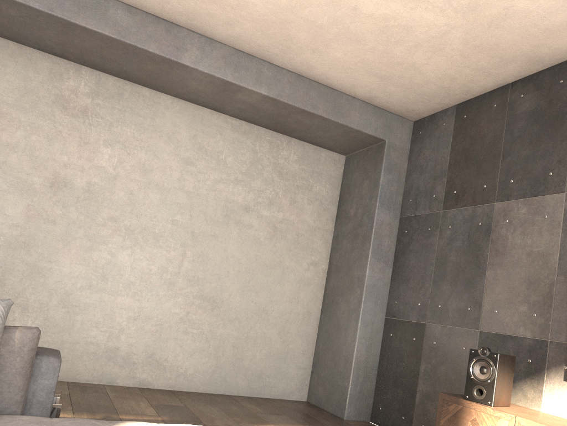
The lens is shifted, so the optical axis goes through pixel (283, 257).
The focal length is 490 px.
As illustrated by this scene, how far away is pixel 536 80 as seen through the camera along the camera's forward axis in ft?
12.4

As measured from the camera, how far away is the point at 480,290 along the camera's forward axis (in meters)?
3.85

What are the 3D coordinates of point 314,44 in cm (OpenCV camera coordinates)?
(25, -171, 394)

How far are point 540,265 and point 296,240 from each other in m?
2.49

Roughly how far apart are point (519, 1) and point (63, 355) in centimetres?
434

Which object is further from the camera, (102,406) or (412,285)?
(412,285)

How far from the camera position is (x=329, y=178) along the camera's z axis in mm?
5463

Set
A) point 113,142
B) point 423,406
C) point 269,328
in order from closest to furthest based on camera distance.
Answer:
point 423,406 → point 113,142 → point 269,328

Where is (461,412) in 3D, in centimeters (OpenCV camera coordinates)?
(114, 99, 314)

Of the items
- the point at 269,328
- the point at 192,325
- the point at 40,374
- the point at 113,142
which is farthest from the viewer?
the point at 269,328

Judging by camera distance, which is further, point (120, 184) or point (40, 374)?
point (120, 184)

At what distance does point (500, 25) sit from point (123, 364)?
13.3ft

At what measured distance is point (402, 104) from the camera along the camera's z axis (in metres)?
4.72

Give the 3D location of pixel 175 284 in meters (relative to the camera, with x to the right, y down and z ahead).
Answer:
(-1.04, 0.25, 4.68)

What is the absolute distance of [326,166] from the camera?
5.44 metres

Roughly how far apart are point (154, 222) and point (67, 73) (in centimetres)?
149

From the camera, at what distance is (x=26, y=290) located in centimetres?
412

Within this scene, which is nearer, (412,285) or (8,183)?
(8,183)

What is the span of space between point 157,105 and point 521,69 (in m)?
3.16

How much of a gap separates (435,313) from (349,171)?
6.42 ft

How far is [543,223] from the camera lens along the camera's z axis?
3.48 m

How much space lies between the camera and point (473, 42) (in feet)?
11.7

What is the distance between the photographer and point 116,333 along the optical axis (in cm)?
443
